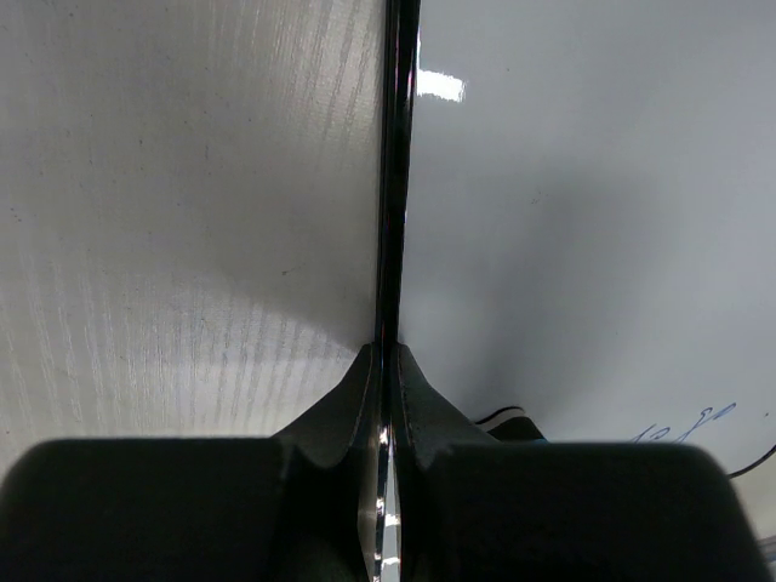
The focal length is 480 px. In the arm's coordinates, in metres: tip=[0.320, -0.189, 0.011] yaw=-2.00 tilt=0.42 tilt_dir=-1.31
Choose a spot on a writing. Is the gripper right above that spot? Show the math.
Writing: pixel (707, 415)
Spot straight below the gripper: (383, 348)
Gap right in the picture ≈ 0.186 m
Gap up in the picture ≈ -0.103 m
Picture right, in the arm's axes = (cos(yaw), sin(yaw)) = (cos(-2.00), sin(-2.00)) = (-0.416, -0.909)
Picture up, in the arm's axes = (-sin(yaw), cos(yaw)) = (0.909, -0.416)
Move = gap right × picture right + gap up × picture up = 0.186 × (-0.416, -0.909) + (-0.103) × (0.909, -0.416) = (-0.171, -0.126) m
Target = tip + move = (0.320, -0.189) + (-0.171, -0.126) = (0.149, -0.315) m
Distance to move = √((-0.171)² + (-0.126)²) = 0.212 m
Lined up (within 0.02 m)? 0.212 ≥ 0.02, so no
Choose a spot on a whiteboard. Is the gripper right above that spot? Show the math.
Whiteboard: pixel (588, 285)
Spot straight below the gripper: (383, 348)
Gap right in the picture ≈ 0.074 m
Gap up in the picture ≈ 0.009 m
Picture right, in the arm's axes = (cos(yaw), sin(yaw)) = (cos(-2.00), sin(-2.00)) = (-0.416, -0.909)
Picture up, in the arm's axes = (-sin(yaw), cos(yaw)) = (0.909, -0.416)
Move = gap right × picture right + gap up × picture up = 0.074 × (-0.416, -0.909) + 0.009 × (0.909, -0.416) = (-0.023, -0.071) m
Target = tip + move = (0.320, -0.189) + (-0.023, -0.071) = (0.297, -0.260) m
Distance to move = √((-0.023)² + (-0.071)²) = 0.075 m
Lined up (within 0.02 m)? 0.075 ≥ 0.02, so no
